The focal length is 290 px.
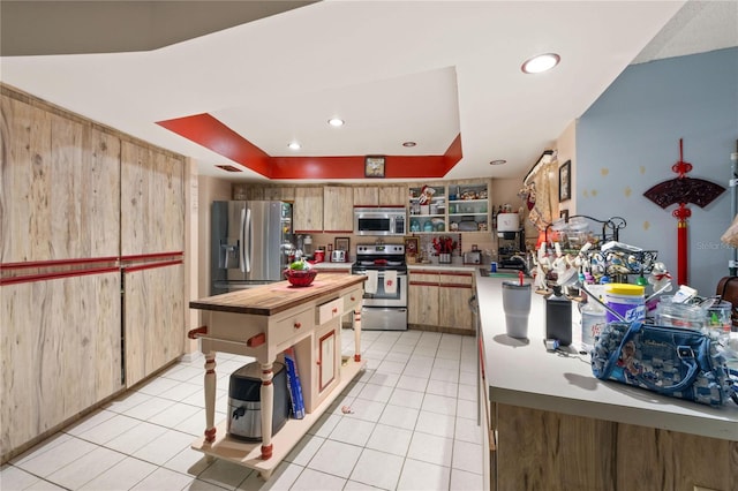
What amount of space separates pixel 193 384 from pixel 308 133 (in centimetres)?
270

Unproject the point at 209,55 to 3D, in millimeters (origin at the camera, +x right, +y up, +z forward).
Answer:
(-746, 887, 1369)

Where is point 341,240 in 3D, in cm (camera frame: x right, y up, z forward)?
(-45, 9, 490)

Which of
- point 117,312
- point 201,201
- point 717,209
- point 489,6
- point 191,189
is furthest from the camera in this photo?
point 201,201

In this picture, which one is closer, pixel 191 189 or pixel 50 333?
pixel 50 333

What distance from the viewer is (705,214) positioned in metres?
1.78

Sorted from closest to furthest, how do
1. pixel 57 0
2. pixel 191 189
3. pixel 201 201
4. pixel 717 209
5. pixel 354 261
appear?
1. pixel 57 0
2. pixel 717 209
3. pixel 191 189
4. pixel 201 201
5. pixel 354 261

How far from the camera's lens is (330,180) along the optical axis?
430 cm

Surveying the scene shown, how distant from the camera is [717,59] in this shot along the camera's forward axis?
173 cm

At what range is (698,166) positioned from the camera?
5.87 feet

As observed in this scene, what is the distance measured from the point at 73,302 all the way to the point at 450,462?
2.67 m

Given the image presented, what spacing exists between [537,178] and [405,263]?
224cm

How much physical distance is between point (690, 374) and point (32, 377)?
303 cm

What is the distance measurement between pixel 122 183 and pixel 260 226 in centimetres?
167

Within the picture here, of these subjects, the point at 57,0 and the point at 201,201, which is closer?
the point at 57,0

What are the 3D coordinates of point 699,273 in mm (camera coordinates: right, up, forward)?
(2032, -174, 1802)

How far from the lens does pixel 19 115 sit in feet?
5.64

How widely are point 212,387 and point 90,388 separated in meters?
1.20

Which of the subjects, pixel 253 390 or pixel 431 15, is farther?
pixel 253 390

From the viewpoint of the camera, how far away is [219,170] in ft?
12.1

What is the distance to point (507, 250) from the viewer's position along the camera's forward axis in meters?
4.26

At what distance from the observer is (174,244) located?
293cm

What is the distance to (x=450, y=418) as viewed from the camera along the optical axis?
7.00ft
